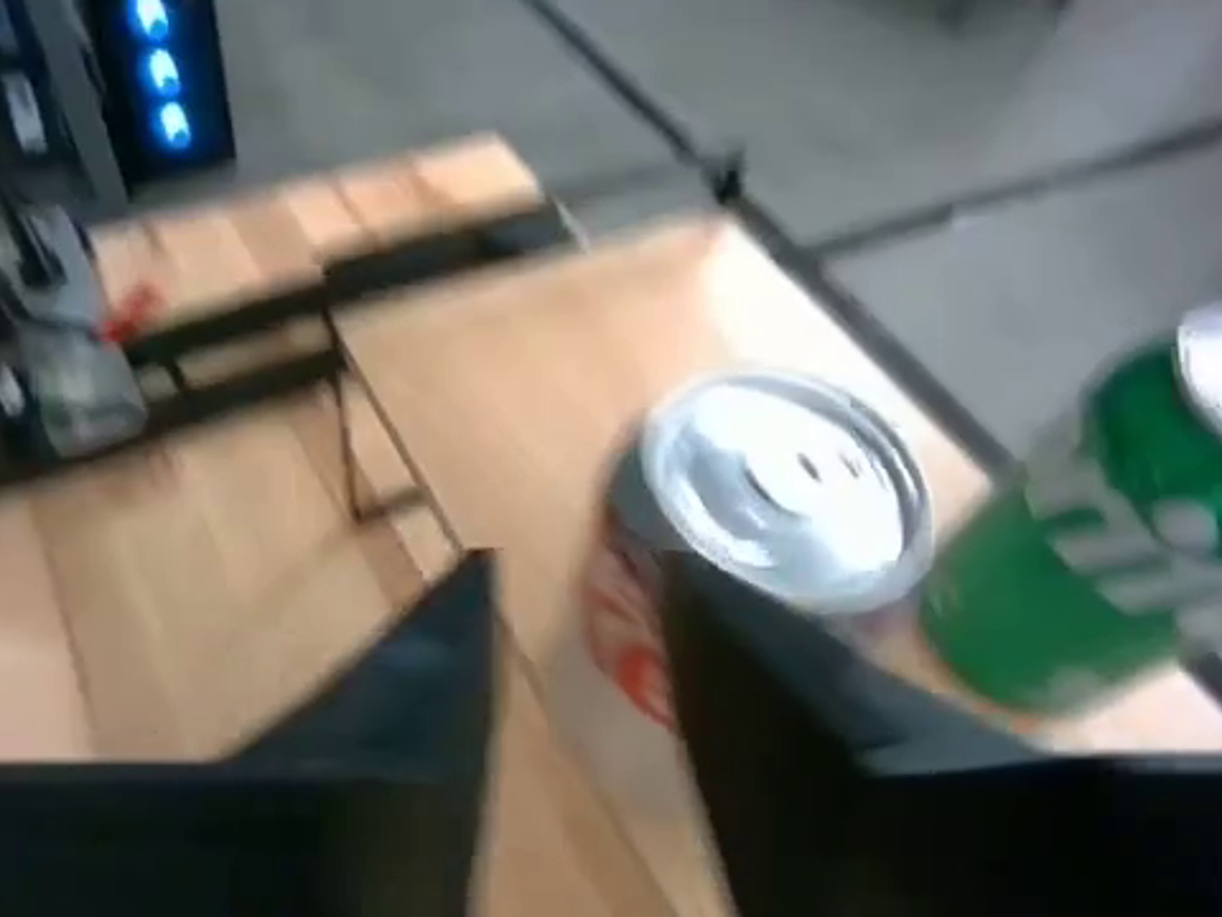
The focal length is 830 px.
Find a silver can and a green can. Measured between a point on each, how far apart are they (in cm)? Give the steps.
Silver can: pixel (765, 475), depth ≈ 17.6 cm
Green can: pixel (1154, 538), depth ≈ 18.5 cm
Gap across the image ≈ 9.3 cm
Depth gap = 18.5 - 17.6 = 0.9 cm
Straight-line distance = sqrt(gap across the image^2 + depth gap^2) = sqrt(9.3^2 + 0.9^2) = 9.3 cm
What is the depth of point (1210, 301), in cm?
193.8
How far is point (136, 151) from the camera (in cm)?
175.2
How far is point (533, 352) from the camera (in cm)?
33.2
